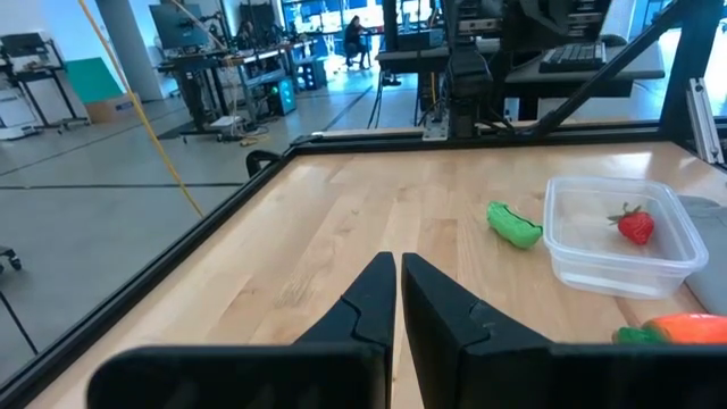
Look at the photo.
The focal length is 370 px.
1. side-to-side offset of the berry near (634,222) from fingertips
Right: 27.9 cm.
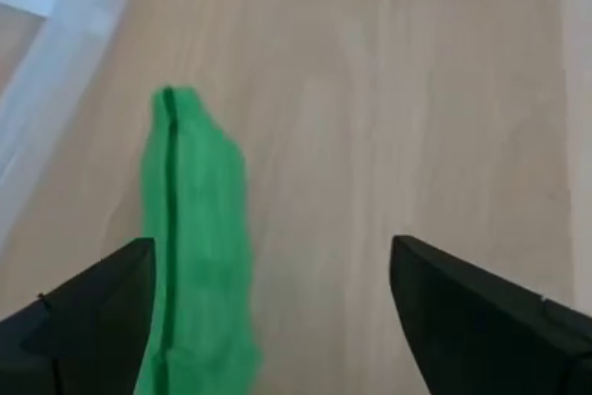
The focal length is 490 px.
2. side-to-side offset of the green pod near (200,364) from fingertips
Left: 1.6 cm.
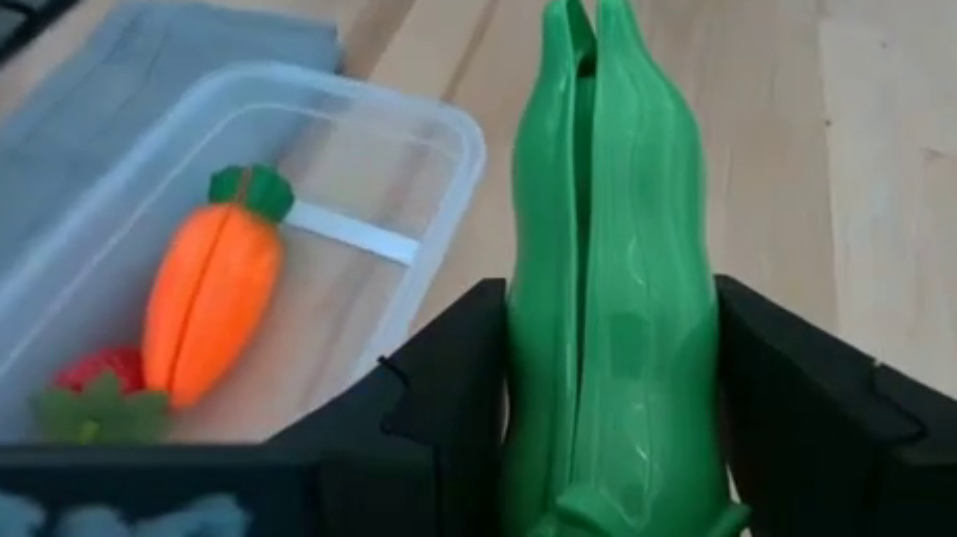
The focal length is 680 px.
3. side-to-side offset of the carrot near (216,276) from fingertips
Left: 12.0 cm.
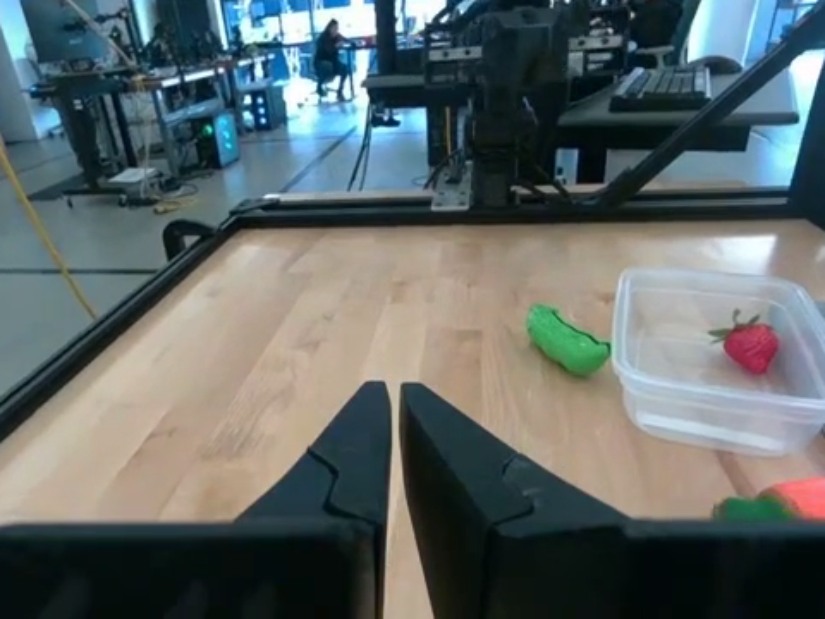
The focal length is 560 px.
4. side-to-side offset of the berry near (748,341) from fingertips
Right: 27.6 cm.
